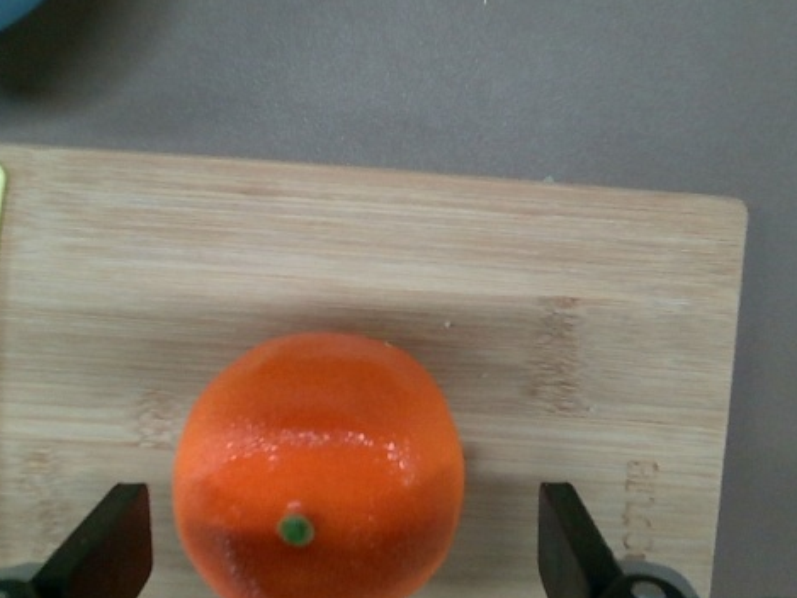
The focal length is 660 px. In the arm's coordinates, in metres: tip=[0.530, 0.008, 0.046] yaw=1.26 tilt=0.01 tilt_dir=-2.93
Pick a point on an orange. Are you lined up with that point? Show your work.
Orange: at (318, 496)
Spot straight below the gripper: (346, 497)
Gap right in the image: about -0.005 m
Gap up in the image: about 0.008 m
Image right, in the arm's axes = (cos(yaw), sin(yaw)) = (cos(1.26), sin(1.26)) = (0.306, 0.952)
Image up, in the arm's axes = (-sin(yaw), cos(yaw)) = (-0.952, 0.306)
Move = gap right * image right + gap up * image up = -0.005 * (0.306, 0.952) + 0.008 * (-0.952, 0.306) = (-0.009, -0.002) m
Goal = tip + move = (0.530, 0.008) + (-0.009, -0.002) = (0.521, 0.006) m
Length of the move = sqrt((-0.009)^2 + (-0.002)^2) = 0.009 m
Lined up (within 0.02 m)? 0.009 < 0.02, so yes
